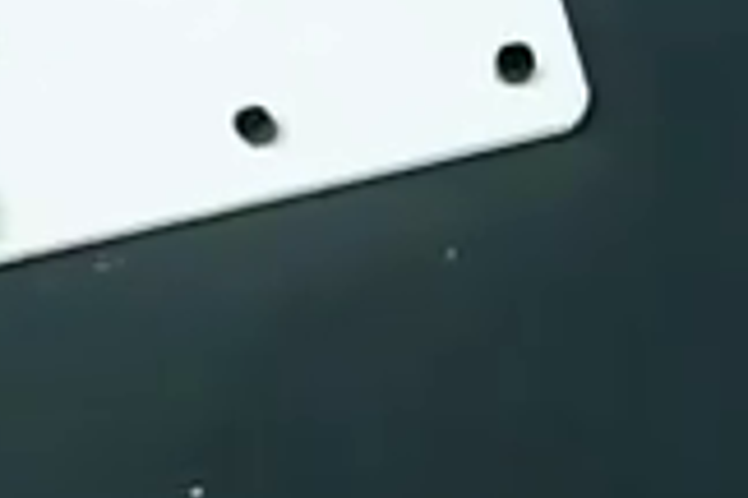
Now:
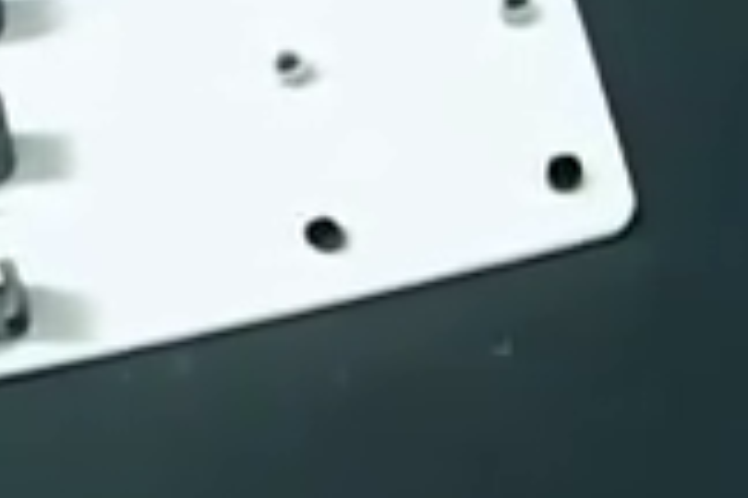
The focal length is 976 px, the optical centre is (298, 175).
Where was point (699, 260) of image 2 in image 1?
[654, 167]
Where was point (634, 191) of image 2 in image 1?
[588, 86]
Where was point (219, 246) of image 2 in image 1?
[142, 141]
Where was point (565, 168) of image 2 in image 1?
[516, 58]
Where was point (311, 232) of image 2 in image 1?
[241, 123]
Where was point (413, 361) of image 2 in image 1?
[350, 265]
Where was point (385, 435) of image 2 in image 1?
[320, 345]
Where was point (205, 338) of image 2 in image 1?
[125, 241]
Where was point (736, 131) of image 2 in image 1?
[695, 28]
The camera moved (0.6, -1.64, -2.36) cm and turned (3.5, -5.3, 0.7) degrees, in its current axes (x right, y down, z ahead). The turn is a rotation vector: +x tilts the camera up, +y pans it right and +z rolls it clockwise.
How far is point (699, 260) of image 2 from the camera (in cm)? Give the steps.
Match in image 1: (654, 167)
Lens distortion: too large to triangulate
Depth by eye ≈ 29.6 cm
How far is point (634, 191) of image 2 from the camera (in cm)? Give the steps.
Match in image 1: (588, 86)
Lens distortion: too large to triangulate
Depth by eye ≈ 30.7 cm
